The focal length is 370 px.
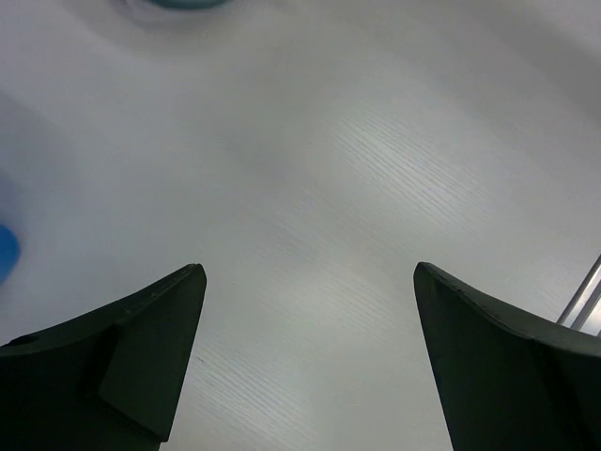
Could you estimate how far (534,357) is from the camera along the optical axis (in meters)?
0.07

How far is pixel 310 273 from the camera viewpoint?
33.9 cm

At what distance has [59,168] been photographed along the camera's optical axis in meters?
0.31

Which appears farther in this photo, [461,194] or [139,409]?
[461,194]

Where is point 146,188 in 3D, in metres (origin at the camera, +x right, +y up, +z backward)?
(-0.140, 0.033, -0.322)

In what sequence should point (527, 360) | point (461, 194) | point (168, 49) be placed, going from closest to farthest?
point (527, 360) → point (168, 49) → point (461, 194)

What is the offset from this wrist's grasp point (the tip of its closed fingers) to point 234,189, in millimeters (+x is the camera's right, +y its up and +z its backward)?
(-65, 52, -181)

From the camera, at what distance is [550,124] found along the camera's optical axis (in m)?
0.36

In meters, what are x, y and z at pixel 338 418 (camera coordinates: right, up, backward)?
(0.031, -0.182, -0.346)

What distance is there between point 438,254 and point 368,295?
0.08 metres

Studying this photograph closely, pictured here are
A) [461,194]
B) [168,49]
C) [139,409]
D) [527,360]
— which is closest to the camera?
[527,360]

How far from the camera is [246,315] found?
334 mm

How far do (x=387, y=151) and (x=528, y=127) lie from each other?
14.6cm

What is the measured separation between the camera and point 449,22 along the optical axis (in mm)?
346

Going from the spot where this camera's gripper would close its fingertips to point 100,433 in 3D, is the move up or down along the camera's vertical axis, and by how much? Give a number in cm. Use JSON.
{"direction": "down", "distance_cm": 2.6}

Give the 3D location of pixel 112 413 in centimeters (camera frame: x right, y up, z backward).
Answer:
(-4.4, -4.3, -8.2)

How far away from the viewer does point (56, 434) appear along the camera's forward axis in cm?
6.8

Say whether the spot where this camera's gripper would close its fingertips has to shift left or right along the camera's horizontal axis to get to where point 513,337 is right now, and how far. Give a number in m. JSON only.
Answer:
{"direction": "right", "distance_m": 0.043}

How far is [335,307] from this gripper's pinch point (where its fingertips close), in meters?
0.20

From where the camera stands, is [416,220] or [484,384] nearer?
[484,384]

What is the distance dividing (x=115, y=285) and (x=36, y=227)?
8.3 centimetres

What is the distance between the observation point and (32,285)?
315 mm

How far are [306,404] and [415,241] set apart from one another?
185 millimetres

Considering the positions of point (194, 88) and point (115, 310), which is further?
point (194, 88)

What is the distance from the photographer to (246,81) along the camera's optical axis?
0.33 meters

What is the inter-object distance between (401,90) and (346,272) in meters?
0.18

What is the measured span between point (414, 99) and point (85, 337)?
339mm
